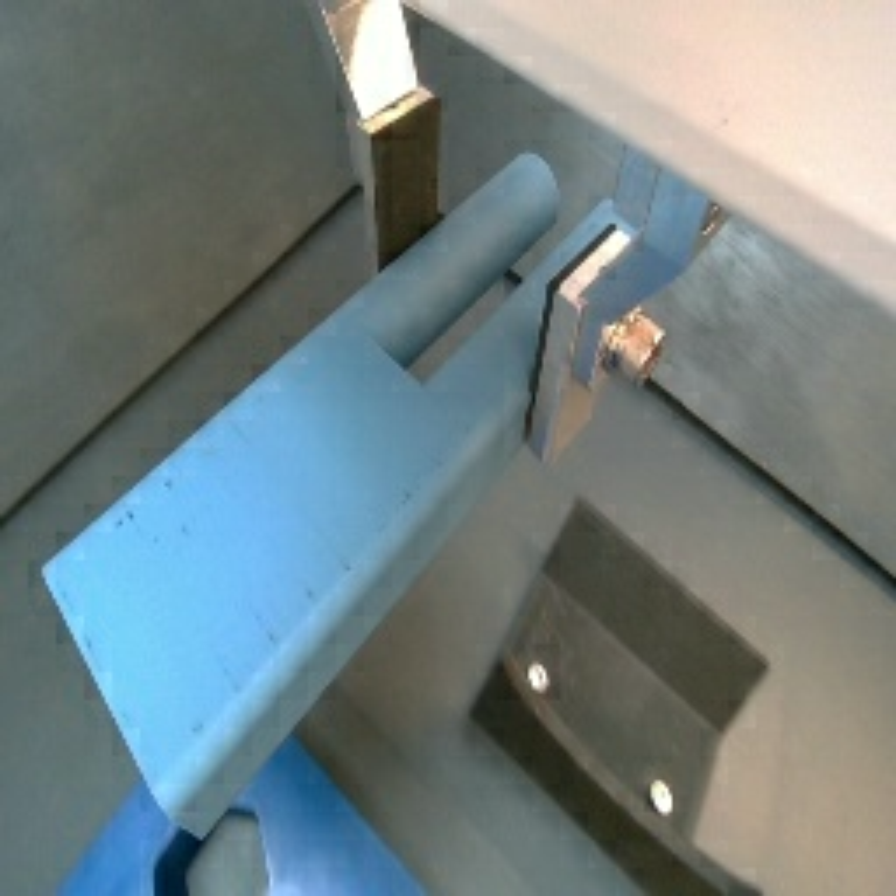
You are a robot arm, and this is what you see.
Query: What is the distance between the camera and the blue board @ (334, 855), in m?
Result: I'd estimate 0.216 meters.
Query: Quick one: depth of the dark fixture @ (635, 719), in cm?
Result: Its depth is about 29.7 centimeters.
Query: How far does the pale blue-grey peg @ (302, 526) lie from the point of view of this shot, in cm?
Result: 11.5 centimeters, roughly.
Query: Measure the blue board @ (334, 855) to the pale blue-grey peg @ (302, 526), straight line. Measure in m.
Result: I get 0.149 meters.
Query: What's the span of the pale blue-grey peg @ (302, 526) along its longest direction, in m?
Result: I'd guess 0.164 meters.
